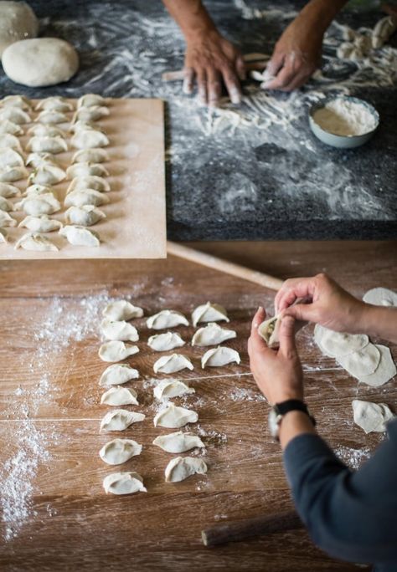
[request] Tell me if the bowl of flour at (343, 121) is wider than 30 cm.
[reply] No.
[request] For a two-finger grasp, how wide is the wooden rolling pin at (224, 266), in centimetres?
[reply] Around 2.1 cm across.
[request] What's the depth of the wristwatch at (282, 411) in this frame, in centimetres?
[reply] Roughly 120.8 cm.
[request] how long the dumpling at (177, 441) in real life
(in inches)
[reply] Approximately 3.1 in.
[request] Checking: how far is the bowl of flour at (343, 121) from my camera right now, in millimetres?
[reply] 1697 mm, roughly.
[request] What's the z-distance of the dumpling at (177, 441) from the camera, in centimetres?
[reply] Roughly 143.8 cm from the viewpoint.
